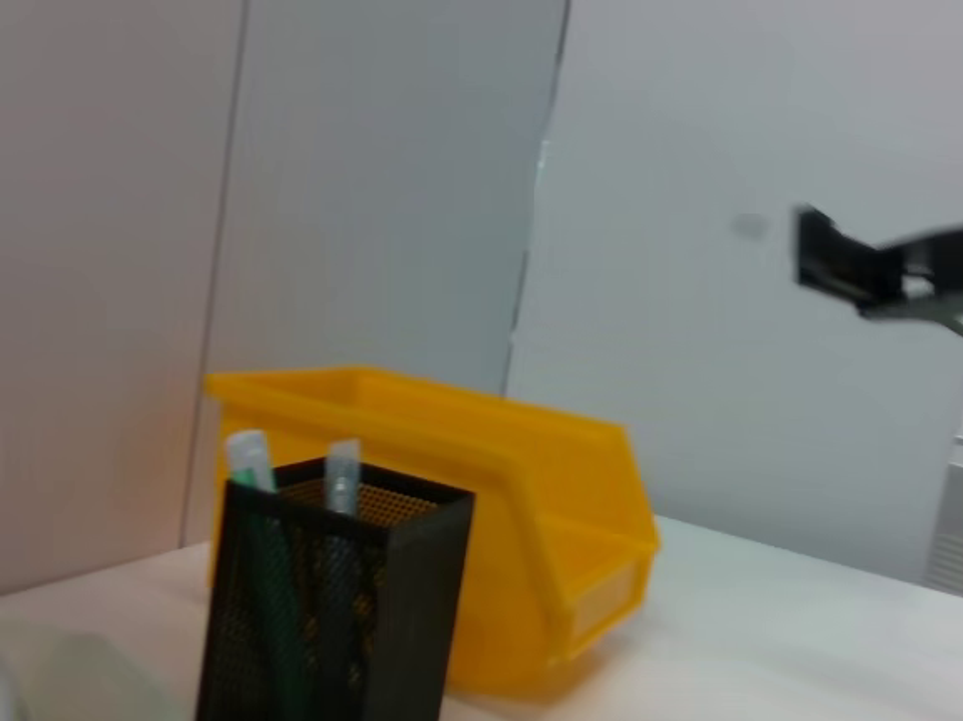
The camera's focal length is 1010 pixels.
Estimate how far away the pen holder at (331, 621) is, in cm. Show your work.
True size: about 9.5 cm
Opposite edges: (211, 612), (448, 651)
Apparent size = sqrt((448 - 211)^2 + (651 - 612)^2) = 240 px
Distance from the camera = focal length * true size / apparent size = 1010 * 9.5 / 240 = 40.0 cm
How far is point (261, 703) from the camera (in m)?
0.377
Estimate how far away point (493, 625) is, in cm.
47.1
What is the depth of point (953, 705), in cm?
57.0
